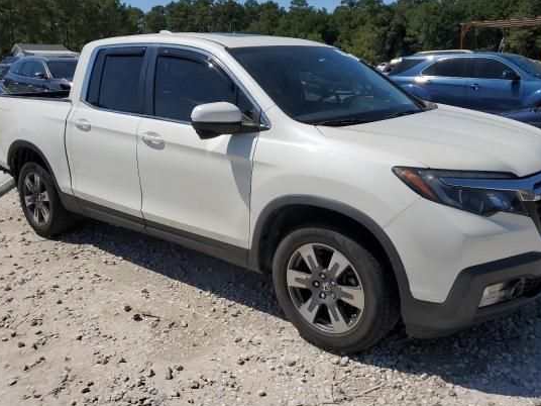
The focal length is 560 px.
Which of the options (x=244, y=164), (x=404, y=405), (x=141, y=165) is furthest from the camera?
(x=141, y=165)

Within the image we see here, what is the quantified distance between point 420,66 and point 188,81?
7997 mm

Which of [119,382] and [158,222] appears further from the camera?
[158,222]

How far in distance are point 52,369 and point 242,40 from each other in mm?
2447

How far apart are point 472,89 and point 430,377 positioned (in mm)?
8239

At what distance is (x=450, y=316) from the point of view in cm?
276

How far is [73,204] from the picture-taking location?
4817 mm

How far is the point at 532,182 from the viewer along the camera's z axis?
9.39 feet

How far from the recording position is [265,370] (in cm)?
317

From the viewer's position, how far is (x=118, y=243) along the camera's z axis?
207 inches

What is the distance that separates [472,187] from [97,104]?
9.96 feet

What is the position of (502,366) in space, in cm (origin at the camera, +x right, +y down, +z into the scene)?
(128, 90, 308)

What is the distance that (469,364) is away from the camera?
3.13 metres

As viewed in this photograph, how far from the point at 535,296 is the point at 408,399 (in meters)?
0.87

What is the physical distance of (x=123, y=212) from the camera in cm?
429

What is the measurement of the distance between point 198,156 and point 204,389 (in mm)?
1425

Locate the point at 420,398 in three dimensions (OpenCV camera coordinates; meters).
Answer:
(0.77, 1.00, 2.87)

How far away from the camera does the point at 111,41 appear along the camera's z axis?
14.8ft

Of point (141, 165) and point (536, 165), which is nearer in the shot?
point (536, 165)

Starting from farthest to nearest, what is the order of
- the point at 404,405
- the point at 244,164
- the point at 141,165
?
the point at 141,165, the point at 244,164, the point at 404,405

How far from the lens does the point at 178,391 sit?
9.85 ft

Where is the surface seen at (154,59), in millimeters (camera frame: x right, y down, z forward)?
(-842, -1048, 4061)
